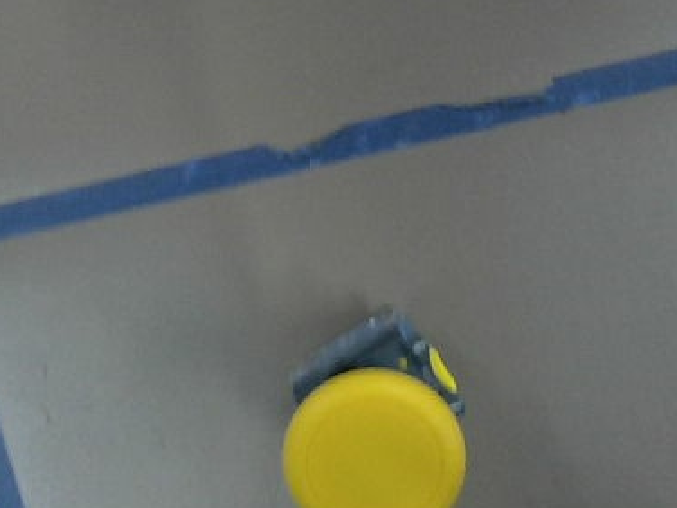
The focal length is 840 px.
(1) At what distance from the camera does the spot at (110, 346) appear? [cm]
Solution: 25.1
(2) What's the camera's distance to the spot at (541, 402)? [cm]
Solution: 24.8
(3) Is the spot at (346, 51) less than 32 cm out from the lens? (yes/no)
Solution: Yes
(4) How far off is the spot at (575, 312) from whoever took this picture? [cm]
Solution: 24.3
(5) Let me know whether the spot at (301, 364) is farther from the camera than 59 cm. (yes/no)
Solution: No
